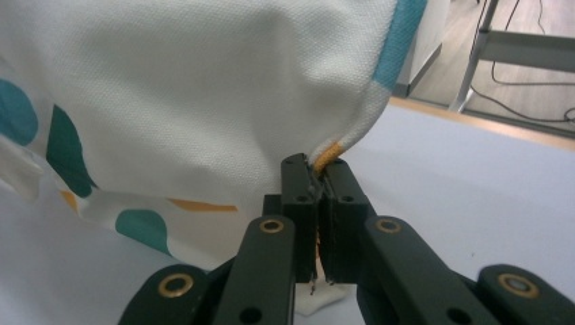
- For the spot at pixel [518, 48] and the bag @ [204, 102], which is farther from the camera? Return JSON.
- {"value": "spot at pixel [518, 48]"}
- What is the Euclidean distance between the bag @ [204, 102] and the spot at pixel [518, 48] in centimeters? Return JSON.
- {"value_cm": 172}
- When you look at this picture and think about how far things are from the camera, which would you say is nearer, the spot at pixel [395, 129] or the spot at pixel [247, 241]? Return JSON.
- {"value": "spot at pixel [247, 241]"}
- Please compute the straight-line distance between the spot at pixel [247, 241] and the spot at pixel [395, 129]. (in centimeters) Return JSON.
- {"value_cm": 35}
- What's the z-distance of the spot at pixel [509, 184] from the camera in centimeters? Return JSON.
- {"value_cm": 29}
- What's the depth of the spot at pixel [101, 64] in this frame in centimeters? Return JSON.
- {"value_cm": 14}
- What's the depth to the spot at pixel [145, 49] in centimeters? Return JSON.
- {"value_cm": 13}
- Can you tell how far the spot at pixel [315, 64] is from the camera in centimeters? Return JSON.
- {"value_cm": 12}
